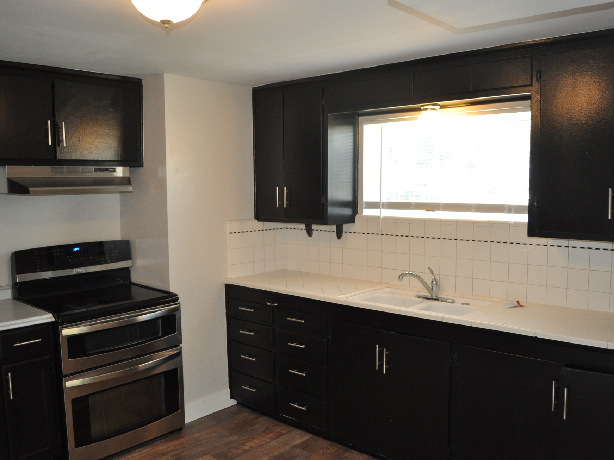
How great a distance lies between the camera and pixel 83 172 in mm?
3332

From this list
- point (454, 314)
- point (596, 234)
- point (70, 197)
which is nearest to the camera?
point (596, 234)

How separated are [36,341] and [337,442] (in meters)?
1.85

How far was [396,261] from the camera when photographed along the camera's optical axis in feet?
11.6

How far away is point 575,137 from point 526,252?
753 mm

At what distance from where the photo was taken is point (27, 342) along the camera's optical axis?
2.86 meters

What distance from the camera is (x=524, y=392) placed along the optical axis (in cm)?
241

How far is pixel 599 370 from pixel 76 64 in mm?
3183

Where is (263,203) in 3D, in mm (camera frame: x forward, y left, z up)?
(3909, 323, 195)

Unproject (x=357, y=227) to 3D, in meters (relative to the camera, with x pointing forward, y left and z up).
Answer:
(3.76, -0.36, 0.02)

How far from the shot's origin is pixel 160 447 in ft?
10.7

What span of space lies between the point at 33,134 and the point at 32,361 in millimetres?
1306

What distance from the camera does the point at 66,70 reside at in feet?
10.5

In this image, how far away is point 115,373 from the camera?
3.13 m

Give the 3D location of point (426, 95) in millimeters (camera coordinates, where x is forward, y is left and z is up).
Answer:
(2934, -681, 764)

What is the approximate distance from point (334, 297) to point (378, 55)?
4.67 ft

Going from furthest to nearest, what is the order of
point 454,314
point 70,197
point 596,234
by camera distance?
1. point 70,197
2. point 454,314
3. point 596,234

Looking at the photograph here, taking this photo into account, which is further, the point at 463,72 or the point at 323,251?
the point at 323,251

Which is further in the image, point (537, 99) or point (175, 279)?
point (175, 279)

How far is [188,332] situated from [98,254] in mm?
817

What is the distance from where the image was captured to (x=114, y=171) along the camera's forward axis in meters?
3.51

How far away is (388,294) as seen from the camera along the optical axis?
11.1 feet

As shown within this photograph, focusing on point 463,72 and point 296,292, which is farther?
point 296,292
